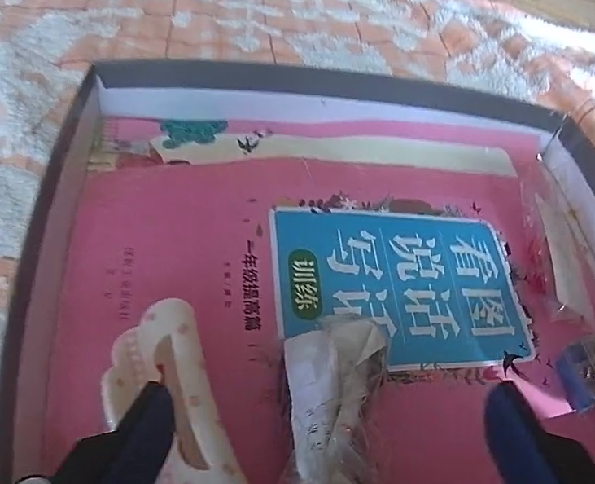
**What's the depth to the spot at pixel x=433, y=349 (centimetres)?**
20.6 centimeters

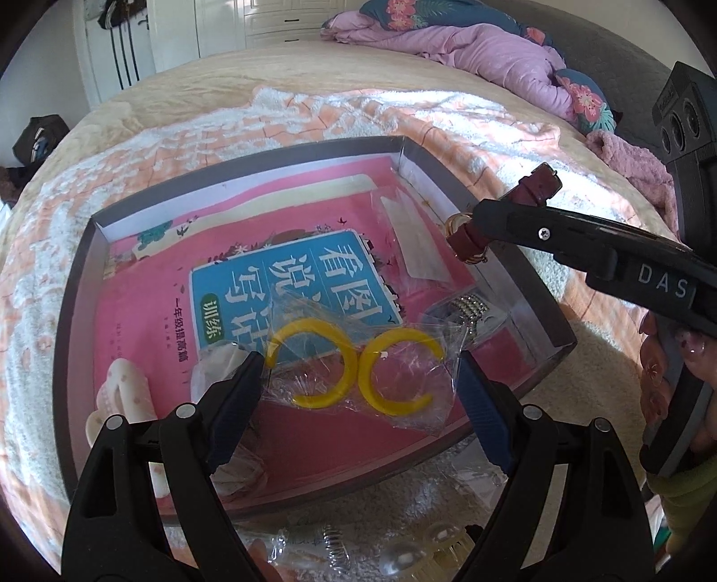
**What's the depth to the spot at pixel x=565, y=384 (centimetres)?**
14.0 centimeters

